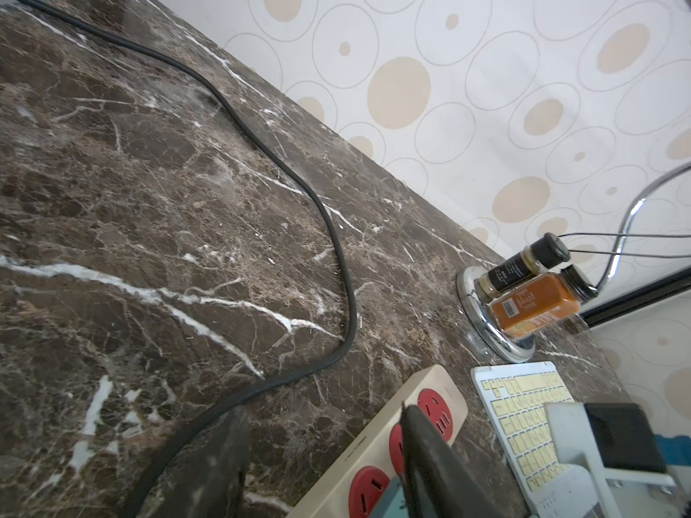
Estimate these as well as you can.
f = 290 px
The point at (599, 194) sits twenty-four inches from the camera.
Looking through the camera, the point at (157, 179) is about nine inches away.
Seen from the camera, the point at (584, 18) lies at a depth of seventeen inches.
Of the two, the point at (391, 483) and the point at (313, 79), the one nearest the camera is the point at (391, 483).
